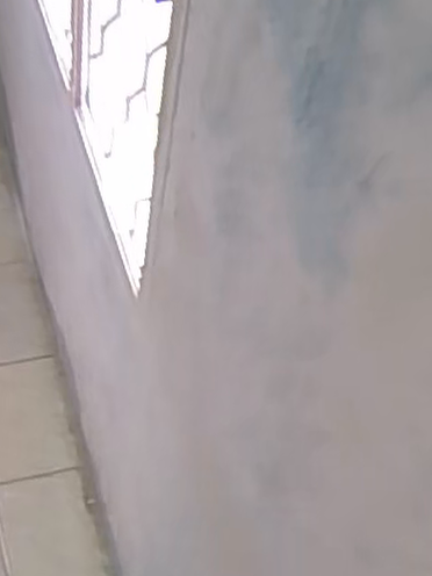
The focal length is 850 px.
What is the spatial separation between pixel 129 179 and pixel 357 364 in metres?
0.659

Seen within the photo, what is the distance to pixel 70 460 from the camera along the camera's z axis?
1771 mm

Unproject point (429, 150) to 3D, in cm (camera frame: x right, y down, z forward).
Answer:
(10.6, -6.8, 44.8)

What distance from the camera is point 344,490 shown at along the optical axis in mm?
599

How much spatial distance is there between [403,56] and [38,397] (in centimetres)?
151.8

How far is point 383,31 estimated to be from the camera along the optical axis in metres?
0.469

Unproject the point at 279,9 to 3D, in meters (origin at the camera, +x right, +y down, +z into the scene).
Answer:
(0.041, -0.183, 0.595)

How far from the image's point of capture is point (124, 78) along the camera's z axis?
1134 mm

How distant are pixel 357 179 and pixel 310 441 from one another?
0.725ft

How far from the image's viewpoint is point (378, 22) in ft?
1.556

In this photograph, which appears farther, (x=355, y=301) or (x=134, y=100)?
(x=134, y=100)

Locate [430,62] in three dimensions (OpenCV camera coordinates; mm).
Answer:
(102, -107, 435)

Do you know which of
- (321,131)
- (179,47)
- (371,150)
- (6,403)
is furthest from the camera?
(6,403)

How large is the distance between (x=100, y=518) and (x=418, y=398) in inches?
52.07

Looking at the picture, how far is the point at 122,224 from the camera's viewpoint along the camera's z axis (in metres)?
1.191

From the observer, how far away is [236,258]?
73.4cm

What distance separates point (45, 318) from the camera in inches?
80.03

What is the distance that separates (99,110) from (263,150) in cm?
65.2

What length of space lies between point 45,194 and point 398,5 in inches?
71.57

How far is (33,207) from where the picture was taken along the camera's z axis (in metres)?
2.200

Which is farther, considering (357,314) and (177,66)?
(177,66)

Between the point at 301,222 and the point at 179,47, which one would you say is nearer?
the point at 301,222

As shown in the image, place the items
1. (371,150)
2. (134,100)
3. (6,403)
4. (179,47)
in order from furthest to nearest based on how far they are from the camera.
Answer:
(6,403), (134,100), (179,47), (371,150)
